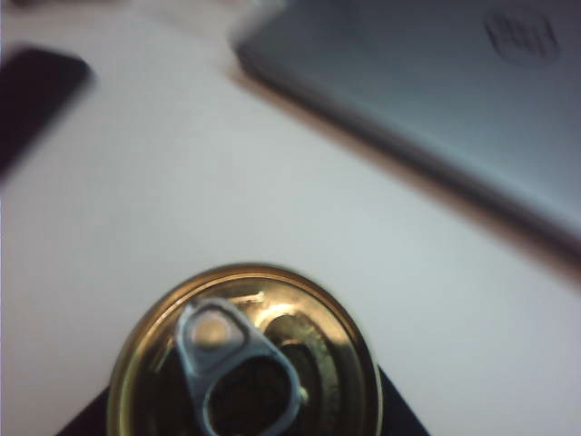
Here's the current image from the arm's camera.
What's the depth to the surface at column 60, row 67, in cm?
The camera is 31.0 centimeters from the surface at column 60, row 67.
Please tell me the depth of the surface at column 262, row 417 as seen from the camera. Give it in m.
Somewhere near 0.078 meters.
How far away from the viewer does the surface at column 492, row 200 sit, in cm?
Depth: 21.2 centimeters.
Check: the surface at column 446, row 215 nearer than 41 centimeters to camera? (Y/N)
Y
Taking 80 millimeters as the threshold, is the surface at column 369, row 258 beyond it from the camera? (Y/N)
Y
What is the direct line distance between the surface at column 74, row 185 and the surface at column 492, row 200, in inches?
Best guess: 9.5 inches.
